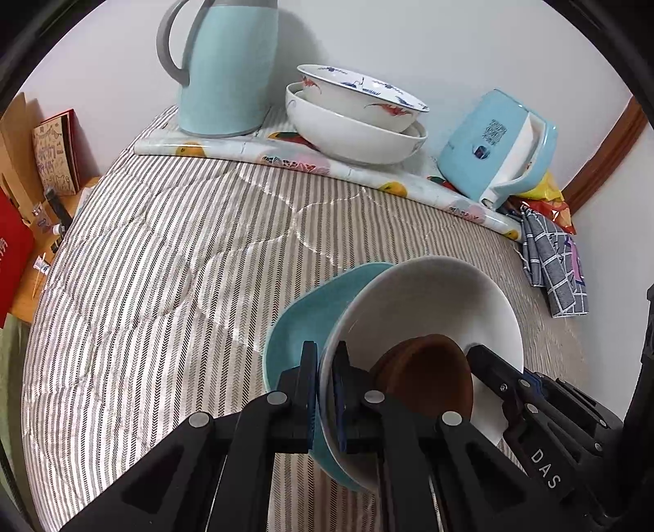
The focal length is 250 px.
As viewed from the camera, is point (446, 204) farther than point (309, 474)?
Yes

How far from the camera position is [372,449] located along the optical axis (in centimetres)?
6.7

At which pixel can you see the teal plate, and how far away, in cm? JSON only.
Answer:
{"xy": [302, 319], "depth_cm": 15.2}

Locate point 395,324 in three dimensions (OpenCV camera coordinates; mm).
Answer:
(40, 22, 134)

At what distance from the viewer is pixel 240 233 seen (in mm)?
213

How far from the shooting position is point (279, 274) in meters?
0.21

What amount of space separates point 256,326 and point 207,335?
3.8cm

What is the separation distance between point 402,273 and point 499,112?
36.7 cm

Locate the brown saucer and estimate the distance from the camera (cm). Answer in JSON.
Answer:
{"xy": [429, 373], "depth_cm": 12.4}

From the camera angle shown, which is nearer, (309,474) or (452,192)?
(309,474)

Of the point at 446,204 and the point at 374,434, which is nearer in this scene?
the point at 374,434

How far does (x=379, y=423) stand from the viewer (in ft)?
0.23

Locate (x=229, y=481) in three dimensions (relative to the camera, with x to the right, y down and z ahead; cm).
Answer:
(-2.3, 4.7, 4.4)

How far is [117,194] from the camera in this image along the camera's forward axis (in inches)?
7.61

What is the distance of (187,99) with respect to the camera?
8.48 inches

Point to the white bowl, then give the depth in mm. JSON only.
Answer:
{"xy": [429, 303], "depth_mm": 137}

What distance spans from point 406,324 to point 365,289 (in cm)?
5.1

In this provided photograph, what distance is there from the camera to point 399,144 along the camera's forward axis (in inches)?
9.48

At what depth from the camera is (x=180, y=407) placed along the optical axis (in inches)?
5.40

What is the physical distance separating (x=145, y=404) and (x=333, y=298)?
0.510 ft

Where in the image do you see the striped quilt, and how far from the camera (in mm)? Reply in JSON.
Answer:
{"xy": [163, 254], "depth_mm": 184}
